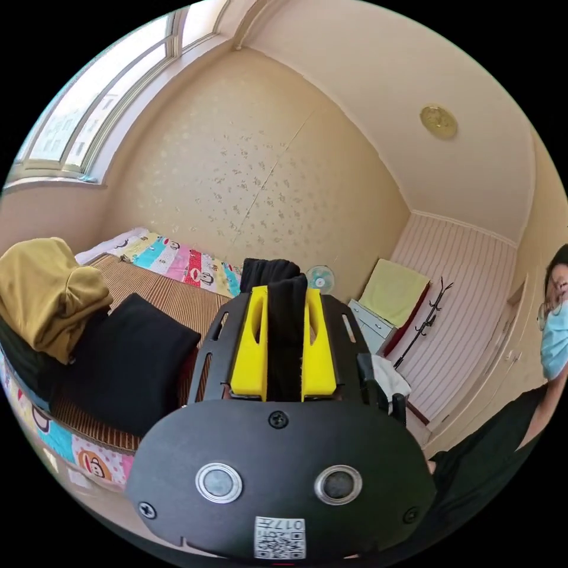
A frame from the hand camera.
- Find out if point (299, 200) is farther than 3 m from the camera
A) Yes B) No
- B)
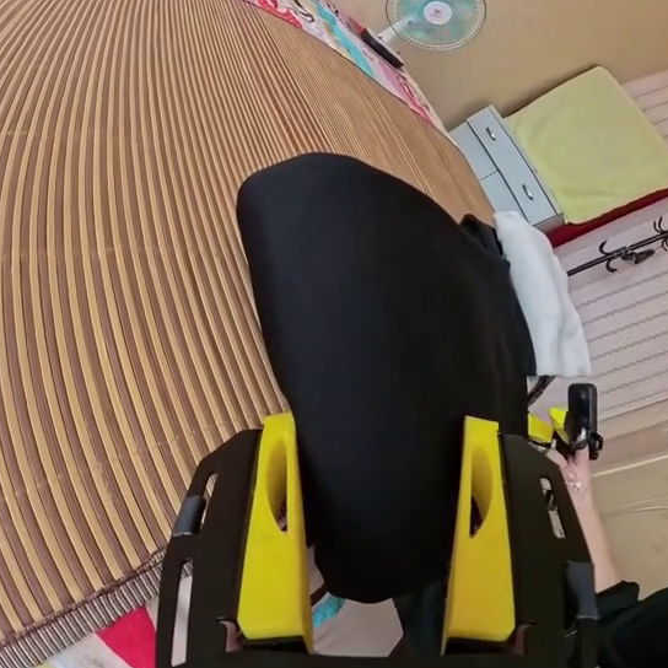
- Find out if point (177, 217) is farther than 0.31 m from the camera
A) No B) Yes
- A)
